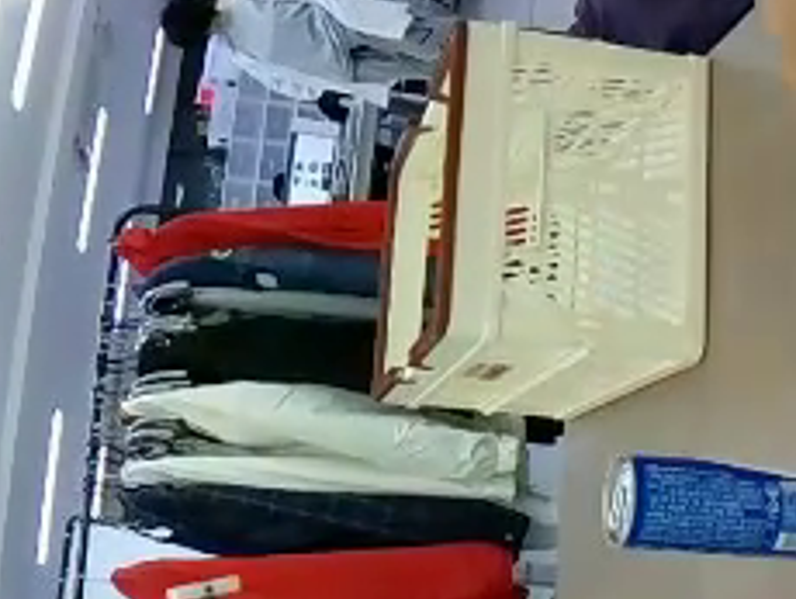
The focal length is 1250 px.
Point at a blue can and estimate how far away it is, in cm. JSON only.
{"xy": [693, 507], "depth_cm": 68.0}
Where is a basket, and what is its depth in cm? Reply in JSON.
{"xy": [545, 195], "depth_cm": 90.9}
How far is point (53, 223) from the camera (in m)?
6.06
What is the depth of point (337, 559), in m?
2.14
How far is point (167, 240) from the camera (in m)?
2.38
